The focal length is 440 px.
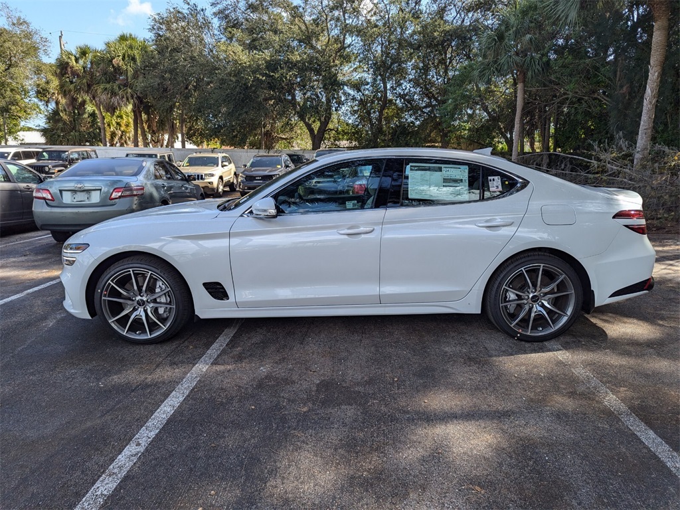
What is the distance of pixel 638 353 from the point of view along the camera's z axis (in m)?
3.59

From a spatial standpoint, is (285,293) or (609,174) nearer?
(285,293)

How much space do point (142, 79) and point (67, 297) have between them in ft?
91.7

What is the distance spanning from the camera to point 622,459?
238cm

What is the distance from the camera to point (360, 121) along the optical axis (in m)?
29.7

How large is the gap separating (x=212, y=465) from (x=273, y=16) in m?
28.2

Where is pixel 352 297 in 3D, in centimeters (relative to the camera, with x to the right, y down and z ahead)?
(11, 35, 369)

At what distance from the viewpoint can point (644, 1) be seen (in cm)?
1155

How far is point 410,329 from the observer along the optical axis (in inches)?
161

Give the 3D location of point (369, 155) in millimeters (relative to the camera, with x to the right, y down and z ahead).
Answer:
(257, -870, 3844)

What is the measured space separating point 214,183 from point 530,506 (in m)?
15.4

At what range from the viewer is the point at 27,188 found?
30.1ft

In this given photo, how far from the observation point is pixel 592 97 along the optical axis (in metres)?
17.8

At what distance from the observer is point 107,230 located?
12.5 ft

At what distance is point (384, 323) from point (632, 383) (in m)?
2.01

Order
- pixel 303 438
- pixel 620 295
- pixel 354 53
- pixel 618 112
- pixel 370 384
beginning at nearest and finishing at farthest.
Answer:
pixel 303 438 → pixel 370 384 → pixel 620 295 → pixel 618 112 → pixel 354 53

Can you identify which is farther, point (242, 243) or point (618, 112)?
point (618, 112)

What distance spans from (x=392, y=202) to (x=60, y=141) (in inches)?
1710

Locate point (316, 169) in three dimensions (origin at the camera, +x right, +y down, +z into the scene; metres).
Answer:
(-0.20, -0.74, 3.79)

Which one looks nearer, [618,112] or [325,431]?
[325,431]

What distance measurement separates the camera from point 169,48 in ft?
87.6

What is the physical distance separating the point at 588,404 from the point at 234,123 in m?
25.6

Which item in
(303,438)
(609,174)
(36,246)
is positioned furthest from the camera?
(609,174)
